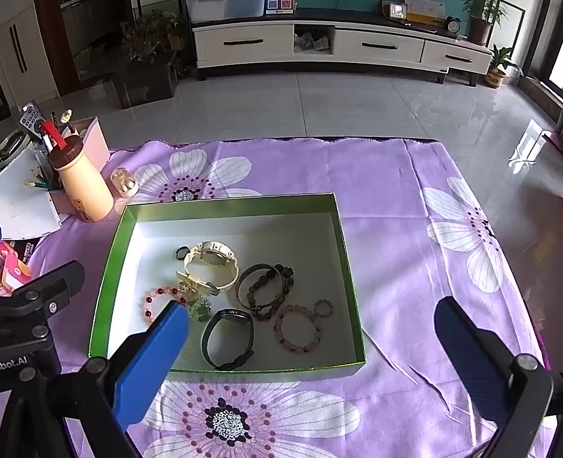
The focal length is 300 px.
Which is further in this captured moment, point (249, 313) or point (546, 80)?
point (546, 80)

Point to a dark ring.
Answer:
[182, 253]

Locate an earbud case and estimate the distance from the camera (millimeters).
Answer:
[123, 183], 466 millimeters

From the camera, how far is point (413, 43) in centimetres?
146.2

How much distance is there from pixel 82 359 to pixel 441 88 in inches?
88.37

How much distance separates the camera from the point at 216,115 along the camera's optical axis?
142.8 cm

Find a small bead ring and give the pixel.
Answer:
[324, 307]

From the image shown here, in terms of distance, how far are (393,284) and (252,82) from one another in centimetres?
163.7

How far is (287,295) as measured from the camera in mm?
351

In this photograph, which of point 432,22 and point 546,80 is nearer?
point 432,22

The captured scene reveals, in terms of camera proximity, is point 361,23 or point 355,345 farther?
point 361,23

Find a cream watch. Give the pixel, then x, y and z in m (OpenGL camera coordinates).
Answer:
(210, 262), at (-0.093, -0.044, -0.376)

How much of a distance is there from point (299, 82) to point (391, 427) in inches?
69.01

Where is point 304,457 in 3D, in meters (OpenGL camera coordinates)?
(0.016, -0.235, -0.236)

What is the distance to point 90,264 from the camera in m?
0.384

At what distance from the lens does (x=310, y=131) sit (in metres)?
1.309

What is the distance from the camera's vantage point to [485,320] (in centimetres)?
30.7

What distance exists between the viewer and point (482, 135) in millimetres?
1339

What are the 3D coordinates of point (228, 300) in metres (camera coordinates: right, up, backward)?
(-0.066, -0.087, -0.350)

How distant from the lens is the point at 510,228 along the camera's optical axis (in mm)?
937

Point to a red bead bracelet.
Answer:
(150, 299)

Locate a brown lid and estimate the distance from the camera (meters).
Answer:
[68,151], 0.339 meters

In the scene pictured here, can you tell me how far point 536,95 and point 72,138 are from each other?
3.002 m
